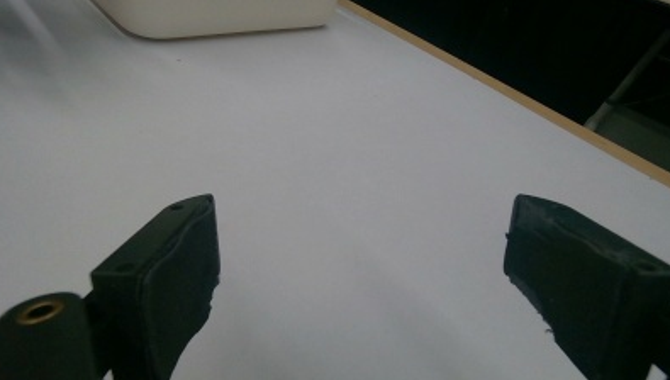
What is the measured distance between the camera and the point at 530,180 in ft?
0.951

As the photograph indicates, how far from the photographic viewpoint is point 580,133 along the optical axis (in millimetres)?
436

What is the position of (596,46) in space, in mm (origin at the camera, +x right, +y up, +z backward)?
(962, 528, -1355)

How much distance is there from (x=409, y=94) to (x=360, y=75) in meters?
0.052

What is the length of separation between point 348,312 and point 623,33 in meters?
1.614

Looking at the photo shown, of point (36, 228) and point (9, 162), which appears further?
point (9, 162)

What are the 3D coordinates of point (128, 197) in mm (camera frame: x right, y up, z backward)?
(-106, -4, -186)

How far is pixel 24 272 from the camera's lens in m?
0.147

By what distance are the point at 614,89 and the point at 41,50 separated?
1685mm

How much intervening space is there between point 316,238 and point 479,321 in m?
0.090

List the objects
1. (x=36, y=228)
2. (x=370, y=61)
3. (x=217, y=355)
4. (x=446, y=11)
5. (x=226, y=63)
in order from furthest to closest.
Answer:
(x=446, y=11)
(x=370, y=61)
(x=226, y=63)
(x=36, y=228)
(x=217, y=355)

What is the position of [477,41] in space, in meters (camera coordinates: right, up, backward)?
(0.542, 0.565, -1.401)

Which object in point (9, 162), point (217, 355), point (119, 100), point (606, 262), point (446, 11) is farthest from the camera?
point (446, 11)

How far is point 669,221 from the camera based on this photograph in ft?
0.958

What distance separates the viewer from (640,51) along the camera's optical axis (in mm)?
1277

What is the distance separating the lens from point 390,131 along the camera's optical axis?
0.973ft

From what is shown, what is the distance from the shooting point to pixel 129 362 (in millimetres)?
63

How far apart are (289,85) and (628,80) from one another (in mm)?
1507

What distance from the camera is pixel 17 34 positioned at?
10.89 inches

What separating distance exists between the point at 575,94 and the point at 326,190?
1.611 metres

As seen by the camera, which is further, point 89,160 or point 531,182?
point 531,182

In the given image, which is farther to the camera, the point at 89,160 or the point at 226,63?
the point at 226,63

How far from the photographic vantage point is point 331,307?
0.548 ft
